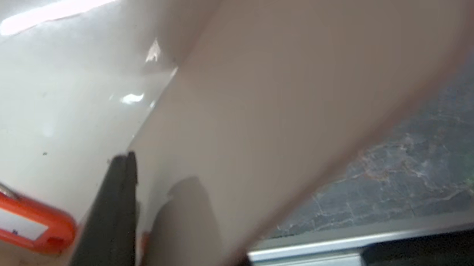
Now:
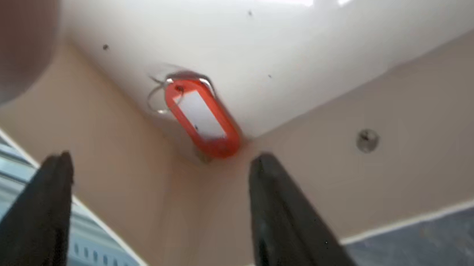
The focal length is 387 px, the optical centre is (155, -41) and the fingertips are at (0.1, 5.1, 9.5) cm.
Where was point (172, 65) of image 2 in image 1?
out of view
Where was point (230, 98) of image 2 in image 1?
[29, 188]
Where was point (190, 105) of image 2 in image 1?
out of view
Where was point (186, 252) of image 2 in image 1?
out of view
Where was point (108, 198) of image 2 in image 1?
out of view
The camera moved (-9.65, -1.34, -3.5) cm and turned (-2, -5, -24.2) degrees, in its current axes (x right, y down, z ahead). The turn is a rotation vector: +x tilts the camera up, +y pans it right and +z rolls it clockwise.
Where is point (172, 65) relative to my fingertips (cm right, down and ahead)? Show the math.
Match in image 1: out of view, so can't triangulate
Depth ~ 18.5 cm
Right of the camera ~ 0.8 cm
Down from the camera ~ 4.7 cm
Offset = (right, down, depth) - fingertips = (0.8, 4.7, 18.5) - (0.1, 5.1, 9.5) = (0.7, -0.4, 9.0) cm
Would the fingertips close on that exact spot? no
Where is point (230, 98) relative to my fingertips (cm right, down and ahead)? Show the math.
Match in image 1: (29, 188)
Lens distortion: small
Without the rotation = (29, 188) rotated by (2, 5, 24.2) degrees = (-9, 103)
Parallax in x = -9 - 230 = -239 px
Pixels from centre = -9 - 155 = -164 px
Depth = (focal length * move right - pixels from centre * move ahead) / parallax = (387 * (-9.65) - (-164) * (-3.5)) / (-239) = (-3734.55 - 574) / (-239) = -4308.55 / (-239) = 18.0 cm
Right of the camera ~ 3.5 cm
Down from the camera ~ 6.0 cm
Offset = (right, down, depth) - fingertips = (3.5, 6.0, 18.0) - (0.1, 5.1, 9.5) = (3.4, 0.9, 8.5) cm
Would the fingertips close on that exact spot? no
